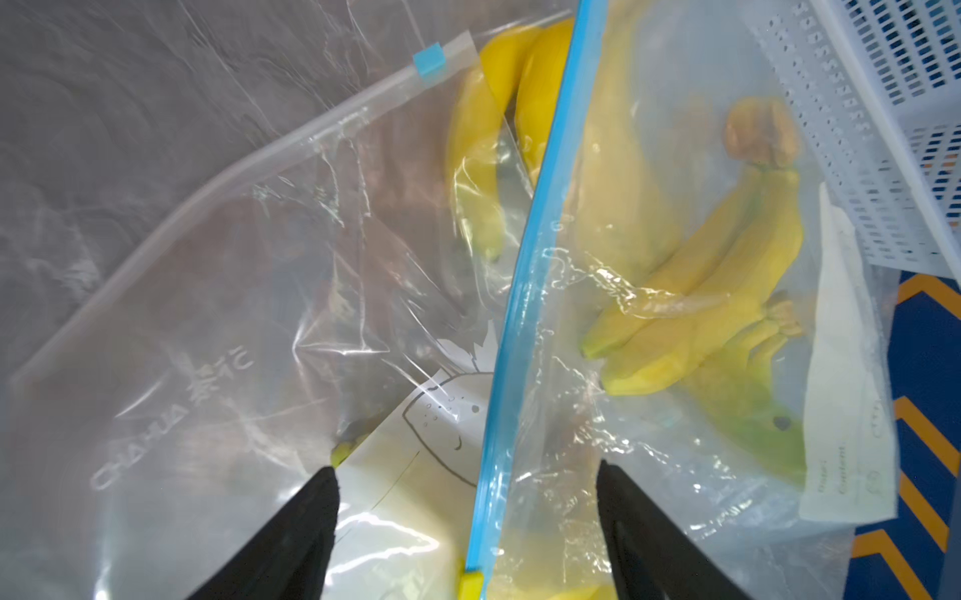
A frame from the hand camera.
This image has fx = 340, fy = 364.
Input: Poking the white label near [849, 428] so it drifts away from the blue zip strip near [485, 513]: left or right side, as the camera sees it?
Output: left
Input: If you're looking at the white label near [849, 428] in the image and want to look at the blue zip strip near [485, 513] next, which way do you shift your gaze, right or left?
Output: left
